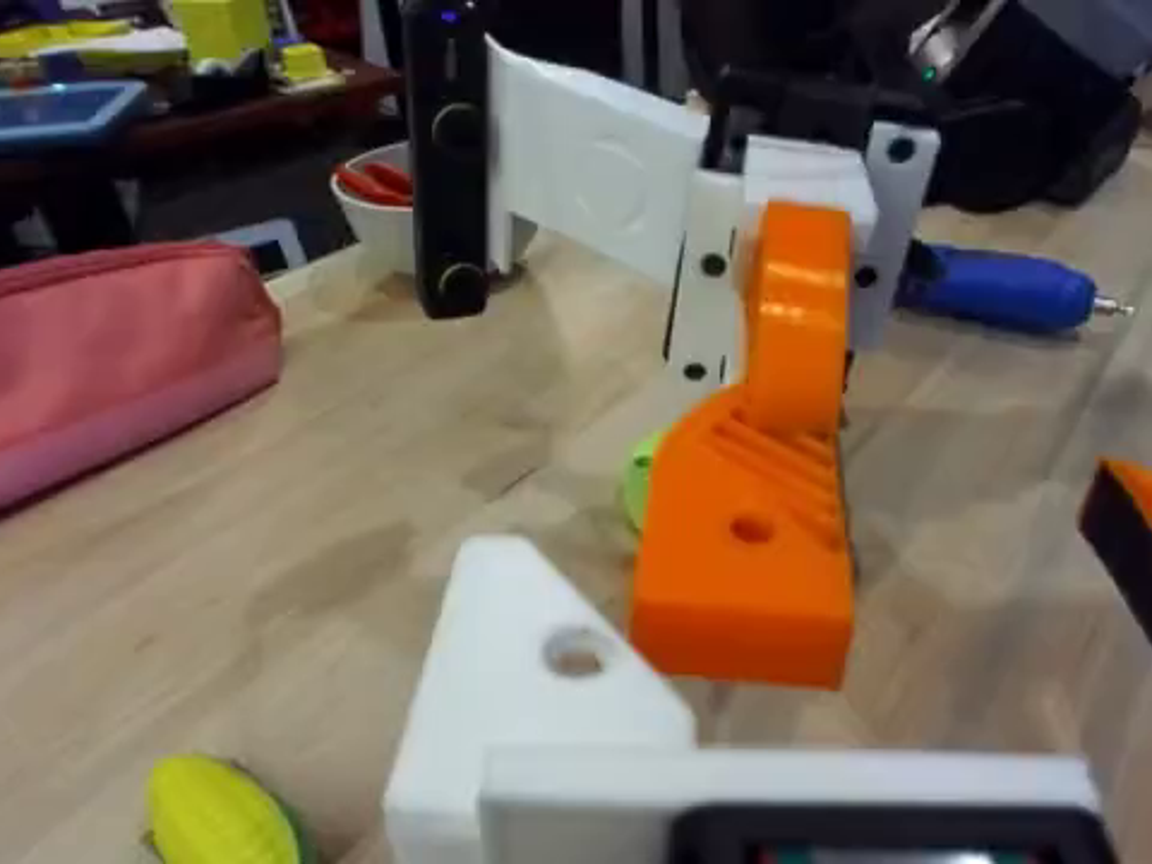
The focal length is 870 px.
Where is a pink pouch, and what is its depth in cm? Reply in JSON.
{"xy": [92, 349], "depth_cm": 46.3}
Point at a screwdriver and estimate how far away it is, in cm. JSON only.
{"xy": [1014, 291], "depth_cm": 55.4}
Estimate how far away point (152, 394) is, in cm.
47.8
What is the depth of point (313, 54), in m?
1.50
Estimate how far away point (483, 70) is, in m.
0.31
